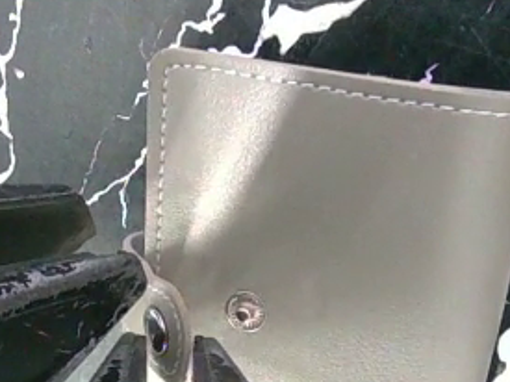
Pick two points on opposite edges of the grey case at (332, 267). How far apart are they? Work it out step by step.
Physical size ≈ 7.3 cm
Edge pixels: (146, 243), (504, 290)
Size in the image = √((504 − 146)² + (290 − 243)²) = 361 px
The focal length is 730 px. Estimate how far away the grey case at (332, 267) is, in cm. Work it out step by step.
Depth = focal length × physical size ÷ size in the image = 730 × 7.3 ÷ 361 = 14.8 cm
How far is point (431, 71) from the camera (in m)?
0.139
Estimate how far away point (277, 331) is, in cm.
15.2
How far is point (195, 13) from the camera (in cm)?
16.2
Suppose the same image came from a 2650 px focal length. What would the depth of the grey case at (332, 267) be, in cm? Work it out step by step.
Depth = focal length × physical size ÷ size in the image = 2650 × 7.3 ÷ 361 = 53.6 cm
